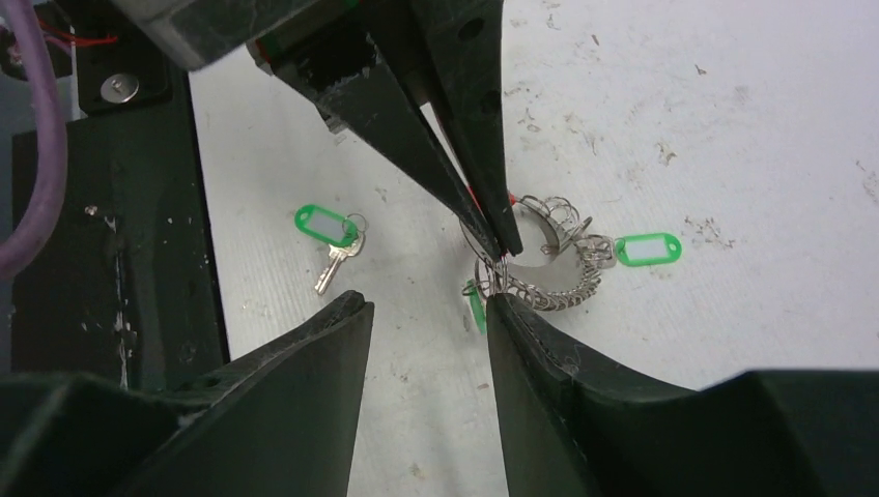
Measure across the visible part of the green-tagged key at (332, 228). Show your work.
Physical size ~ 5.0 cm
Edges: (295, 214), (356, 238)
Size in the image = sqrt((356 - 295)**2 + (238 - 214)**2) = 66 px
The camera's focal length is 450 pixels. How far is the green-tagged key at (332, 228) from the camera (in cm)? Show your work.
Depth = focal length * physical size / size in the image = 450 * 5.0 / 66 = 34.1 cm
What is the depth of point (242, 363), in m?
0.086
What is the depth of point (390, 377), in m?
0.293
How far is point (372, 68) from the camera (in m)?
0.113
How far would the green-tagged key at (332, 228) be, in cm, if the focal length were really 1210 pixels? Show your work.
Depth = focal length * physical size / size in the image = 1210 * 5.0 / 66 = 91.7 cm
